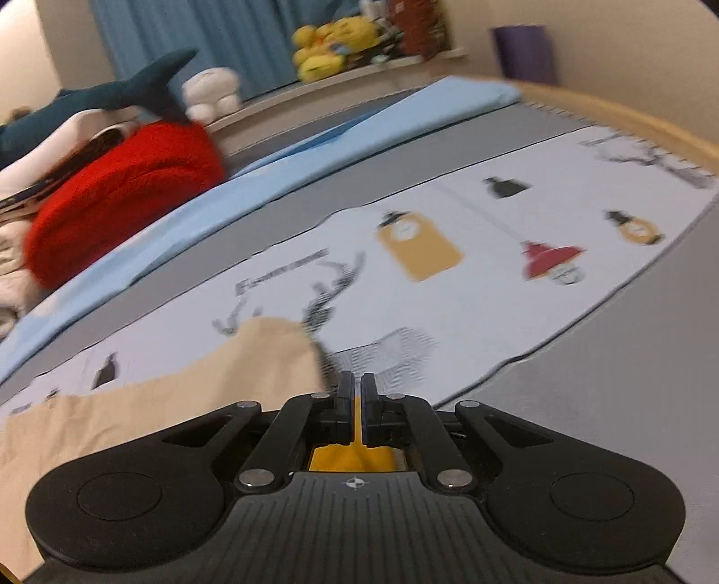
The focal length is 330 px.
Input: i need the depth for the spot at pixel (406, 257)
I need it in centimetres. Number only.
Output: 34.7
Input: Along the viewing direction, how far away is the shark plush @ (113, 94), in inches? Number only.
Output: 22.5
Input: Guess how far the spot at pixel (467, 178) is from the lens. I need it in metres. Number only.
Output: 0.439
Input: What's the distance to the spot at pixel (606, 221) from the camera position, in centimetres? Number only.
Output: 29.3
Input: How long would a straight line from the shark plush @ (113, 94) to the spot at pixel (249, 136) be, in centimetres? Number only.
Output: 51.7
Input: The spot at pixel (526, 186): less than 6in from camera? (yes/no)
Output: no
